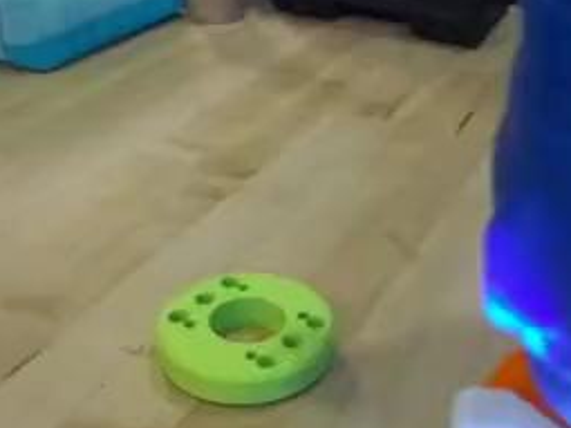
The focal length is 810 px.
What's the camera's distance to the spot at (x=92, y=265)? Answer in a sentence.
I'd estimate 492 mm.
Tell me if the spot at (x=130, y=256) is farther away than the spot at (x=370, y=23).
No.
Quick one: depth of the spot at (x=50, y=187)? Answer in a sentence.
The depth is 573 mm.
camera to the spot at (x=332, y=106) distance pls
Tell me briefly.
Roughly 692 mm.
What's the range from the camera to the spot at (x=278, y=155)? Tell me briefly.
615 mm, roughly.
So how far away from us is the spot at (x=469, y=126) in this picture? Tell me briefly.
Close to 663 mm.
